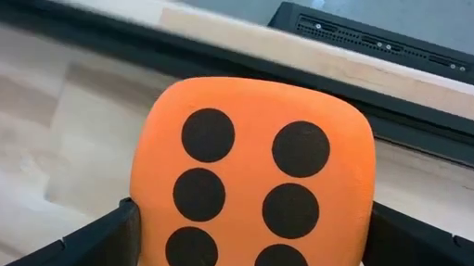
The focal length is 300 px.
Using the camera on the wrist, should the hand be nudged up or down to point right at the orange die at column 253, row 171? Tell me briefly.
In the picture, up.
